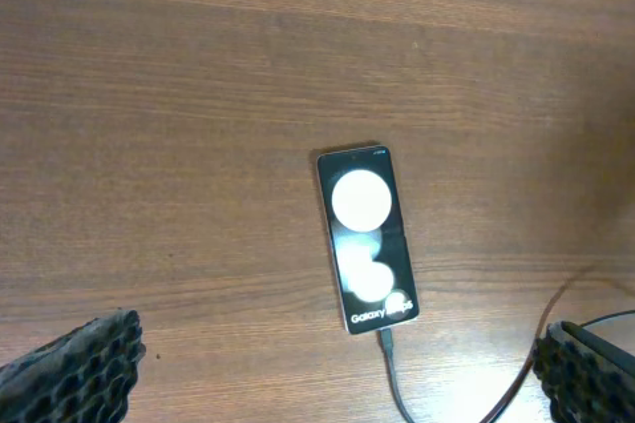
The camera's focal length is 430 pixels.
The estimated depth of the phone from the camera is 396 millimeters.
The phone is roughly 70 millimeters across.
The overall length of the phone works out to 164 millimeters.
